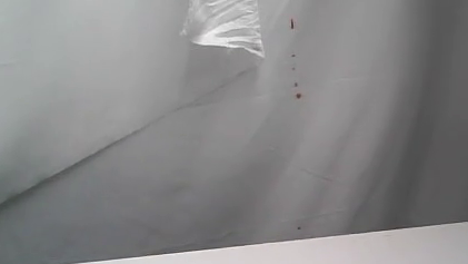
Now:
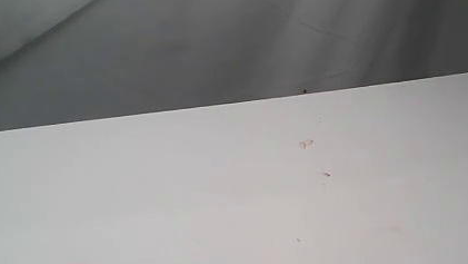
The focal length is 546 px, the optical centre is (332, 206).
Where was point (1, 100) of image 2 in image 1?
[7, 233]
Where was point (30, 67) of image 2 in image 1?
[40, 203]
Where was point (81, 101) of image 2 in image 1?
[84, 235]
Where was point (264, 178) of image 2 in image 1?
out of view
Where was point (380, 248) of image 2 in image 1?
out of view
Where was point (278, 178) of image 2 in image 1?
out of view
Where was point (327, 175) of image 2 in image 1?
out of view
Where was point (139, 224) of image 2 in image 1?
out of view
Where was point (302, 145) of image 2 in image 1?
out of view
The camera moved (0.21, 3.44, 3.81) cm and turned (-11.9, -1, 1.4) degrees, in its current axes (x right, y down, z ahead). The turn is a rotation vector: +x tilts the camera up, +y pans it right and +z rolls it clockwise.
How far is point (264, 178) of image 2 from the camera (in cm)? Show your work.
Same point in image 1: out of view, so can't triangulate
Depth by eye: about 51.5 cm
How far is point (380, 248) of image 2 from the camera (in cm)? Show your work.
Same point in image 1: out of view, so can't triangulate
Depth by eye: about 41.7 cm
